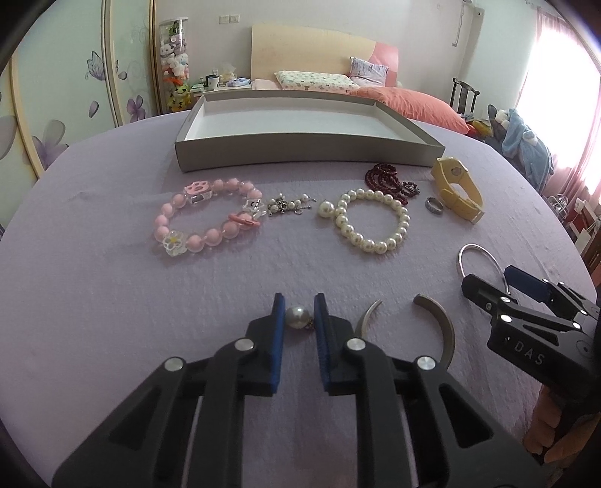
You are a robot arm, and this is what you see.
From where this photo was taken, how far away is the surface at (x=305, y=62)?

approximately 159.5 cm

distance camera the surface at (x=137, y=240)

approximately 14.5 cm

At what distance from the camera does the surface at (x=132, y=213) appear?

approximately 16.2 cm

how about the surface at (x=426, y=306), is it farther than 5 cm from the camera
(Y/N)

Y

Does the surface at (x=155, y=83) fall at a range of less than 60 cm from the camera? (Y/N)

N

